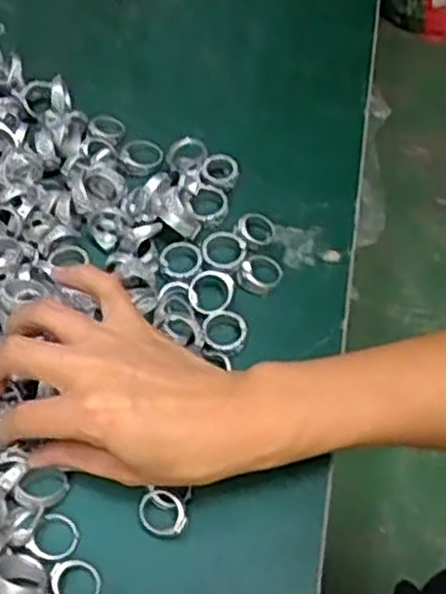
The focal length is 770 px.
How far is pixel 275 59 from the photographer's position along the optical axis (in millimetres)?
586

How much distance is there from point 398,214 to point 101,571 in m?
1.15

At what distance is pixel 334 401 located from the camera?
363 mm

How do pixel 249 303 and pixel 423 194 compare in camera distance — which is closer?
pixel 249 303

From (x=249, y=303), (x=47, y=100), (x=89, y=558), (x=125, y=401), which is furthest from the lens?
(x=47, y=100)

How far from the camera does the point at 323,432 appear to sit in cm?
36.1

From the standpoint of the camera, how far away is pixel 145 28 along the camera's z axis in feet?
1.94

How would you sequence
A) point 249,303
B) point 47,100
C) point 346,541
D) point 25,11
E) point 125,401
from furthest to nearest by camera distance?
point 346,541 > point 25,11 > point 47,100 > point 249,303 > point 125,401

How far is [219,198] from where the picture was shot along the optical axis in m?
0.50

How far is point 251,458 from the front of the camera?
0.35 metres

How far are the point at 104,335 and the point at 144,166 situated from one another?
17.4 cm

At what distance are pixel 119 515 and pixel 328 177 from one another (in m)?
0.26

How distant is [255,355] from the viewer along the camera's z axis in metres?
0.44

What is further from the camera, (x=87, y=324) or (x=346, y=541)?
(x=346, y=541)

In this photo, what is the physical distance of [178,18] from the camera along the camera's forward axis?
0.59m

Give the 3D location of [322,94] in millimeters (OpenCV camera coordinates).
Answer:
(70, -144, 564)

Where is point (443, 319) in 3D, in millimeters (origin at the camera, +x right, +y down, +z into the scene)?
(367, 40, 1307)

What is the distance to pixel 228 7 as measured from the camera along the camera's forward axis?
1.988ft

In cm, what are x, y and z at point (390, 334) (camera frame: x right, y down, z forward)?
(27.6, 6.3, 128.8)

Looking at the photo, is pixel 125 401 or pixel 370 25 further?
pixel 370 25

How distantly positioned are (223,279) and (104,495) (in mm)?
143

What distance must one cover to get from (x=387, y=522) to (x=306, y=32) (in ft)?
2.46

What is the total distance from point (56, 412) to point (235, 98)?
1.008 feet
